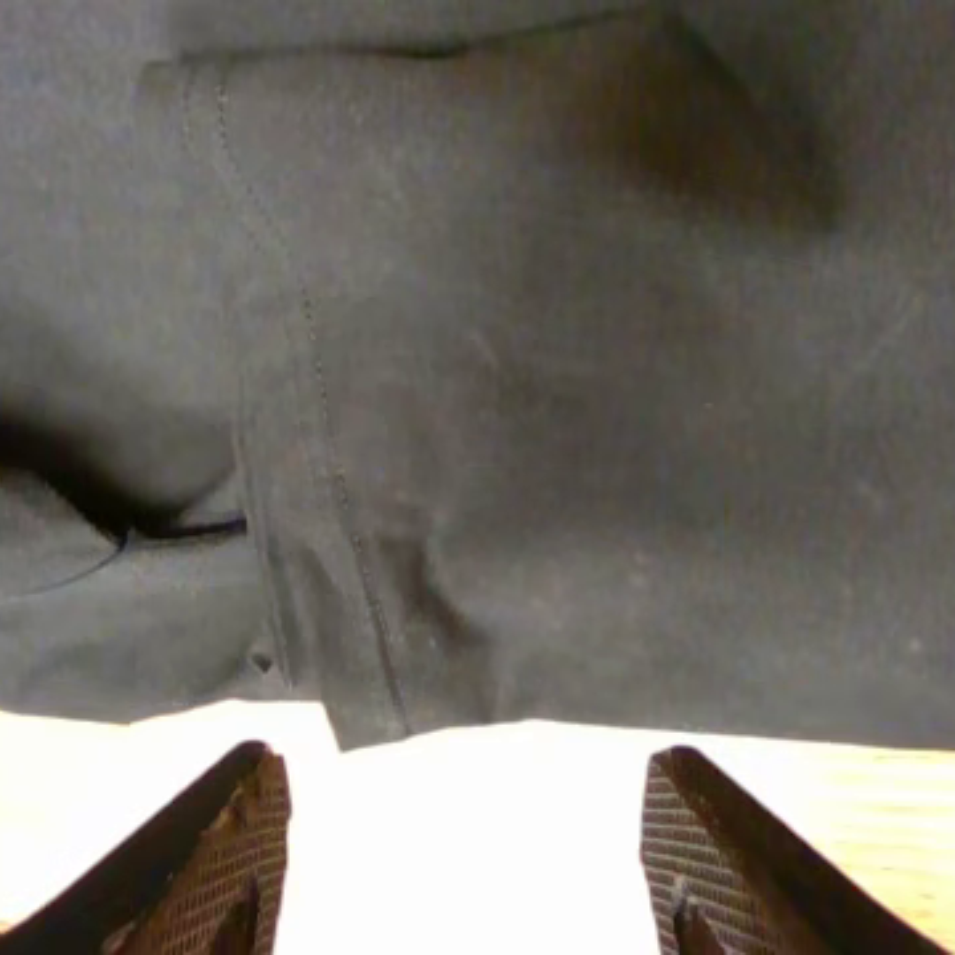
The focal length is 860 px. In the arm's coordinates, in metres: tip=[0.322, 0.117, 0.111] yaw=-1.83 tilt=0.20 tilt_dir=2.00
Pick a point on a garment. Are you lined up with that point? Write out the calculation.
Garment: at (436, 367)
Spot straight below the gripper: (546, 359)
Error right in the image ~ -0.026 m
Error up in the image ~ -0.005 m
Image right, in the arm's axes = (cos(yaw), sin(yaw)) = (cos(-1.83), sin(-1.83)) = (-0.256, -0.967)
Image up, in the arm's axes = (-sin(yaw), cos(yaw)) = (0.967, -0.256)
Move = error right * image right + error up * image up = -0.026 * (-0.256, -0.967) + (-0.005) * (0.967, -0.256) = (0.002, 0.026) m
Target = tip + move = (0.322, 0.117) + (0.002, 0.026) = (0.324, 0.143) m
Distance to move = sqrt(0.002**2 + 0.026**2) = 0.026 m
Lined up (within 0.02 m)? 0.026 >= 0.02, so no
